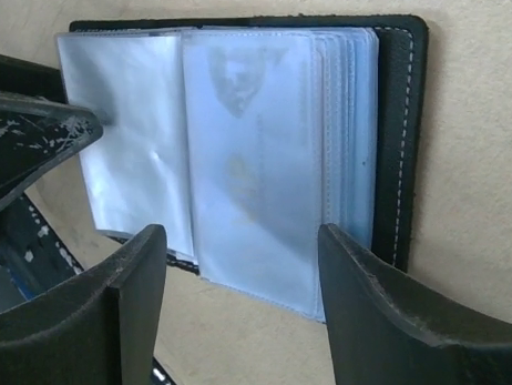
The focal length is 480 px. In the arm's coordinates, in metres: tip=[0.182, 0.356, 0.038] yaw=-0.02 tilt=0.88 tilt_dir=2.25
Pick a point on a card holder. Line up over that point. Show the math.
Card holder: at (399, 31)
Where the gripper would land: (271, 220)
Offset right in the picture ~ 0.037 m
Offset up in the picture ~ 0.060 m
Picture right, in the arm's axes = (cos(yaw), sin(yaw)) = (cos(-0.02), sin(-0.02)) = (1.000, -0.020)
Picture up, in the arm's axes = (-sin(yaw), cos(yaw)) = (0.020, 1.000)
Move = offset right * picture right + offset up * picture up = 0.037 * (1.000, -0.020) + 0.060 * (0.020, 1.000) = (0.038, 0.059) m
New position = tip + move = (0.182, 0.356) + (0.038, 0.059) = (0.220, 0.415) m
Length of the move = sqrt(0.038**2 + 0.059**2) = 0.070 m
Lined up already (within 0.02 m)? 0.070 >= 0.02, so no
